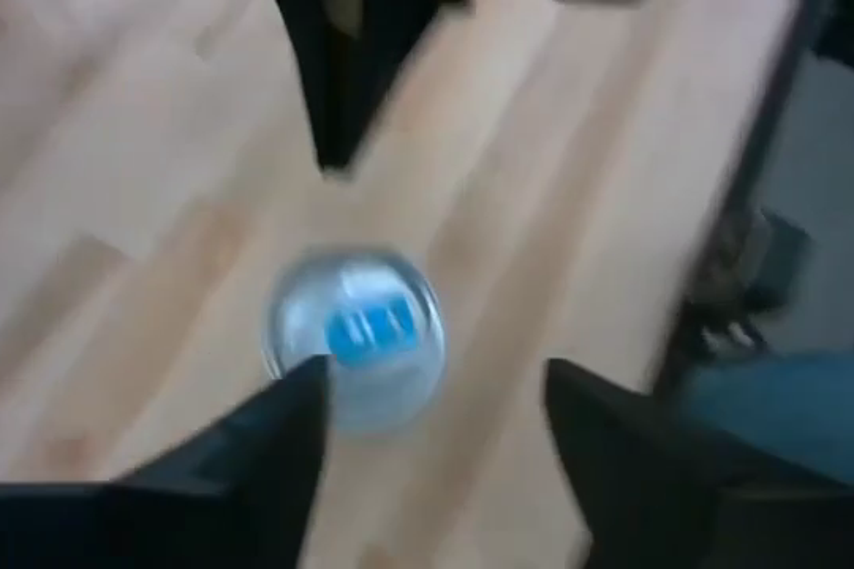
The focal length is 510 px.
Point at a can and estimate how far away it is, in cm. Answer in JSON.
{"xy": [358, 339], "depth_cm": 14.5}
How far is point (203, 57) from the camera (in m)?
0.315
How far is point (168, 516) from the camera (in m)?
0.044
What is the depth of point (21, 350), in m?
0.271
